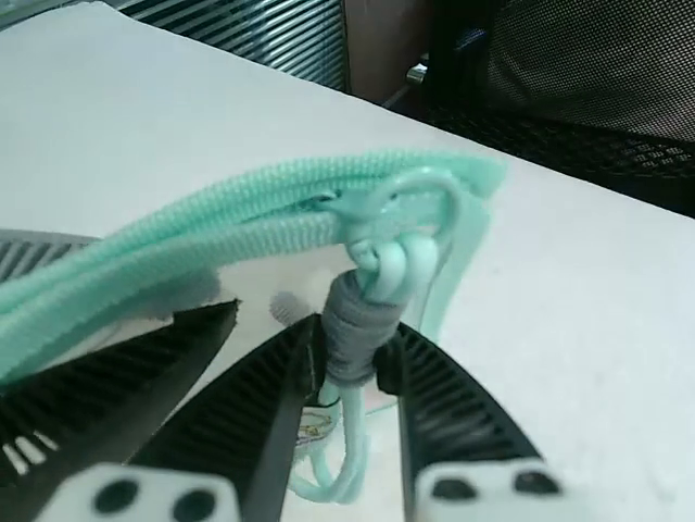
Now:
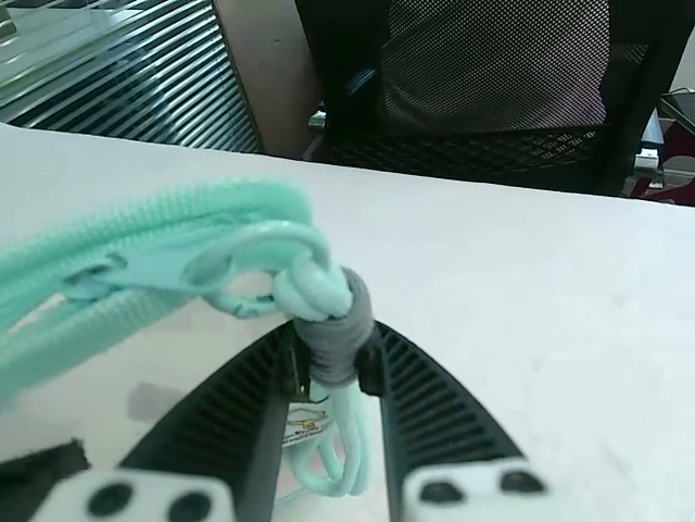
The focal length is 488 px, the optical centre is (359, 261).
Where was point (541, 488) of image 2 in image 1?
on the gripper
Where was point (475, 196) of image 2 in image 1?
[573, 199]
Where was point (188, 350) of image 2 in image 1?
[266, 281]
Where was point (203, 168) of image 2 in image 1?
[305, 104]
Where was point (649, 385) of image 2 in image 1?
out of view
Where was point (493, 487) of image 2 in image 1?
on the gripper
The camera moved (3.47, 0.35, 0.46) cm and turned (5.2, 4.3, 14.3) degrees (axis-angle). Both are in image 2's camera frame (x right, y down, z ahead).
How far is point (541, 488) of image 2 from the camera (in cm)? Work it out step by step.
In image 1: it moves with the camera, so can't triangulate
Depth by eye ≈ 7.8 cm
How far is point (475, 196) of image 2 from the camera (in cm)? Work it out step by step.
In image 1: (573, 199)
Lens distortion: small
With the camera's turn undone = (573, 199) rotated by (-5.2, -4.3, -14.3) degrees = (513, 200)
Parallax in x = 513 - 475 = 38 px
Pixels from centre = 513 - 359 = 154 px
Depth = (focal length * move right - pixels from centre * move ahead) / parallax = (488 * 3.47 - 154 * 0.46) / 38 = (1693.36 - 70.84) / 38 = 1622.52 / 38 = 42.7 cm
